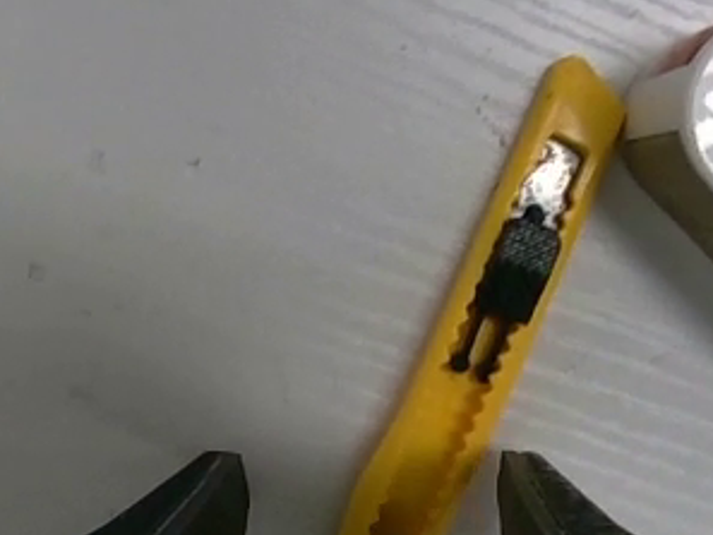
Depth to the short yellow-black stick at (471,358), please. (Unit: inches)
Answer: Estimated at 5.8 inches.
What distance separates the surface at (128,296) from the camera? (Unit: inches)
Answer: It's 5.9 inches away.
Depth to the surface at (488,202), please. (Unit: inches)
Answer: Approximately 5.9 inches.
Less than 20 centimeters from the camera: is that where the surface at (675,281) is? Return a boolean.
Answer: True
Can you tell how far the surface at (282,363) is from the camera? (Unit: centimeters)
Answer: Approximately 15.1 centimeters.
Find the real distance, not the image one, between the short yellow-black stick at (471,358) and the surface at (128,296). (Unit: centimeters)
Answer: 5.5 centimeters or so.
